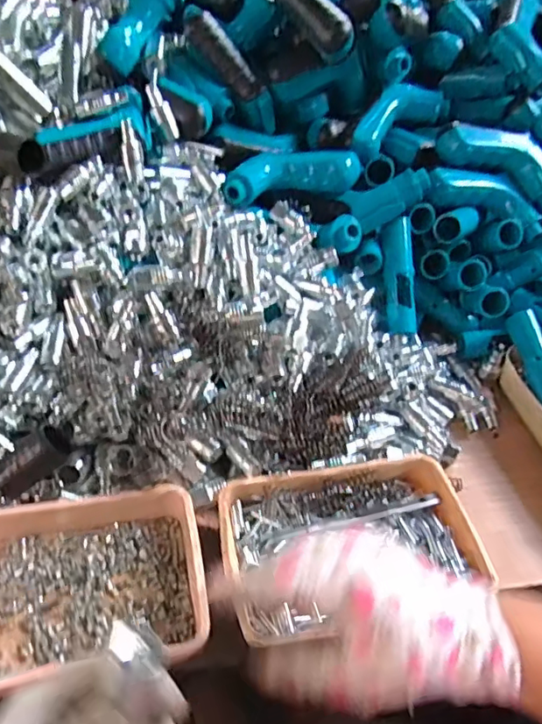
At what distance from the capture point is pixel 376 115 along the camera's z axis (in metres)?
0.632

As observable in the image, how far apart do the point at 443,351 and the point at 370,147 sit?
0.239m

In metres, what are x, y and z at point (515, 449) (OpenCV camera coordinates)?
(0.250, 0.092, 0.553)

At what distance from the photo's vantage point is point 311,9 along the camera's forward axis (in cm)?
57.5

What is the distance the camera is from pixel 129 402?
1.479 ft

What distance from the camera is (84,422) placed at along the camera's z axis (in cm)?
45.7

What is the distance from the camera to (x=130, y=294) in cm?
48.1

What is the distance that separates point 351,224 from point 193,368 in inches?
8.52

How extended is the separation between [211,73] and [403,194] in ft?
0.793

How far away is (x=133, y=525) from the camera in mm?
455

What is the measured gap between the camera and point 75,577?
0.416m

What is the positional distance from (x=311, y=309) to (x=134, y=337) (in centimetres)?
17.2

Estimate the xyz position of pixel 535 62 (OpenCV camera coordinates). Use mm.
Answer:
(284, -319, 625)

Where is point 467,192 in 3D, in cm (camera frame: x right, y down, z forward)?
(21.3, -18.1, 61.6)

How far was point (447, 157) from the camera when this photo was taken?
24.22 inches

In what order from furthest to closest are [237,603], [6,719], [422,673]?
[237,603]
[422,673]
[6,719]

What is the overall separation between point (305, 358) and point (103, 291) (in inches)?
7.65

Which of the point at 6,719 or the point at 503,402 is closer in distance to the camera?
the point at 6,719

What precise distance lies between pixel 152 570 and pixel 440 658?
0.253 metres

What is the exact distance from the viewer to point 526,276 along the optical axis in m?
0.609

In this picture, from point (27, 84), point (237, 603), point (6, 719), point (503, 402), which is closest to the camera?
point (6, 719)

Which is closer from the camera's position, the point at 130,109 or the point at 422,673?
the point at 422,673

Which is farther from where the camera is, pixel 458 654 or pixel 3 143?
pixel 3 143
